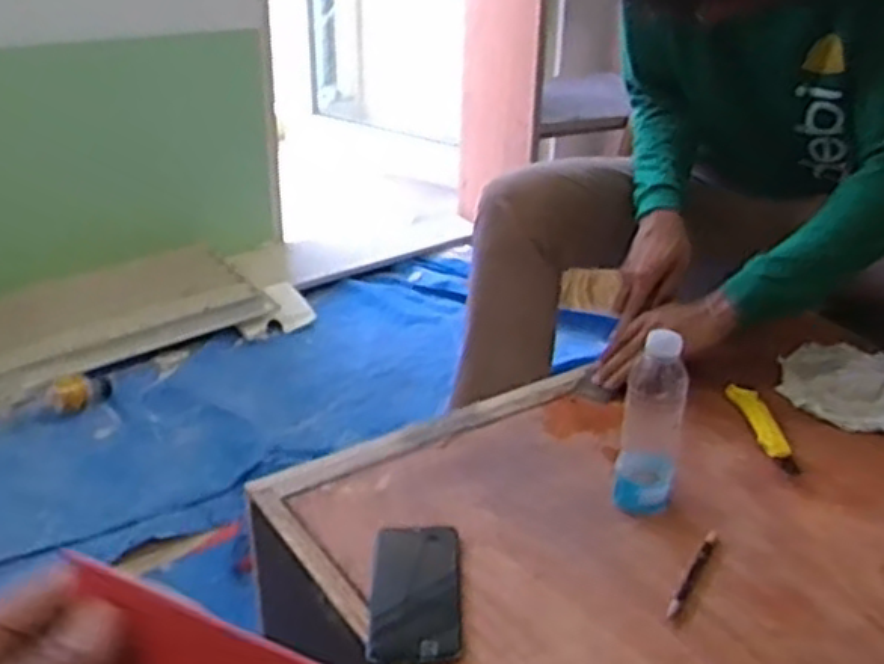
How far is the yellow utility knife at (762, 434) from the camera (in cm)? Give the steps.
Edges: (735, 384), (796, 475)
Actual size across the line of sight ≈ 12.5 cm
Apparent size = √((796 - 735)² + (475 - 384)²) = 110 px
Focal length ≈ 980 px
Depth = focal length × actual size / apparent size = 980 × 12.5 / 110 = 111.4 cm
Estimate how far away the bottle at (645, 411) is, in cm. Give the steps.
Edges: (666, 329), (638, 515)
Actual size across the line of sight ≈ 18.1 cm
Apparent size = √((666 - 638)² + (515 - 329)²) = 188 px
Depth = focal length × actual size / apparent size = 980 × 18.1 / 188 = 94.4 cm
